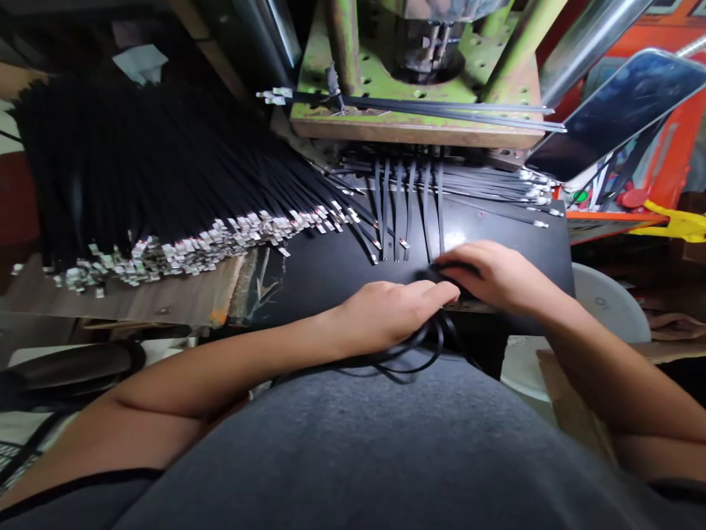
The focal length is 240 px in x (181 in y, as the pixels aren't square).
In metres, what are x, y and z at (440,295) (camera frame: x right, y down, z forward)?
(0.080, 0.037, 0.214)

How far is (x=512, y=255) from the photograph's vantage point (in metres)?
0.22

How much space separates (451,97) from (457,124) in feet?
0.15

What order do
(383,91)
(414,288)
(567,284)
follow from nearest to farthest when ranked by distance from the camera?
(414,288)
(383,91)
(567,284)

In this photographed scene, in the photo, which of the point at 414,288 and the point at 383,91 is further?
the point at 383,91

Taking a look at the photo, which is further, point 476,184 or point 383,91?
point 476,184

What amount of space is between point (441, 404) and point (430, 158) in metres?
0.38

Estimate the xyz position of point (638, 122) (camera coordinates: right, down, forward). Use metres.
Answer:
(0.325, -0.215, 0.232)

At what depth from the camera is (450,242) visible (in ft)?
1.08

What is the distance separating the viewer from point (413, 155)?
0.33 metres

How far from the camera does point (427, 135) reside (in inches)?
9.55

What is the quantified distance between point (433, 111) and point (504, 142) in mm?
86

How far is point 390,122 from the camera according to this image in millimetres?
235

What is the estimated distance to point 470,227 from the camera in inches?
13.08

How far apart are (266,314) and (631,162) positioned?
25.85 inches

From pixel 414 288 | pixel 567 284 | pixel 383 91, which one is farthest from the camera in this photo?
pixel 567 284

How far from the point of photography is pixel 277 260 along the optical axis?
34.1cm

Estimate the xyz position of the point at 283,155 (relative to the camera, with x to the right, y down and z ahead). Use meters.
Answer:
(-0.096, -0.203, 0.346)

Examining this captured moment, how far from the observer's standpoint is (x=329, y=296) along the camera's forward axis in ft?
1.06

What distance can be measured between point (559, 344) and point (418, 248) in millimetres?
204

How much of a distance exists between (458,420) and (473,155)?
40.7cm

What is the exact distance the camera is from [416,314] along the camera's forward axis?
0.666 ft
